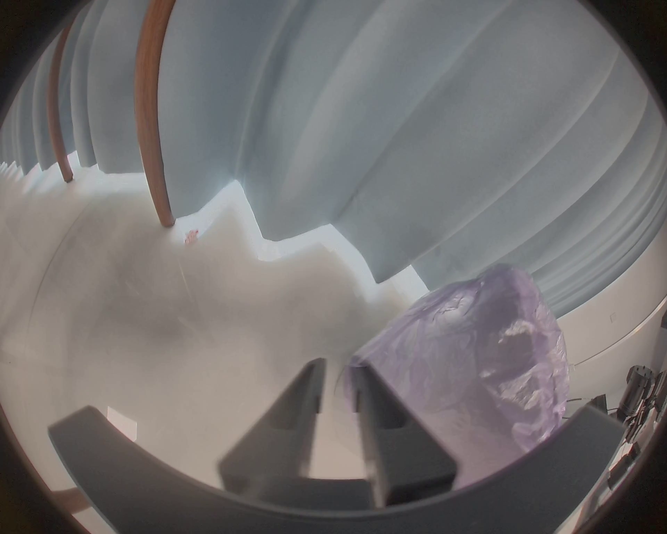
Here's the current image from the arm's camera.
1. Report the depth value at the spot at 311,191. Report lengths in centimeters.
Depth: 23.1 centimeters.
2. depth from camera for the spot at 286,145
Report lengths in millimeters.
Close to 181 millimeters.
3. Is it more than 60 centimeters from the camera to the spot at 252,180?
no
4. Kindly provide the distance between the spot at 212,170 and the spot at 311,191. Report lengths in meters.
About 0.160 meters.
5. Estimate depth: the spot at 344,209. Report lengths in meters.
It's about 0.330 meters away.
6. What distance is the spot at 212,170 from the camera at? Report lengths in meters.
That's 0.222 meters.
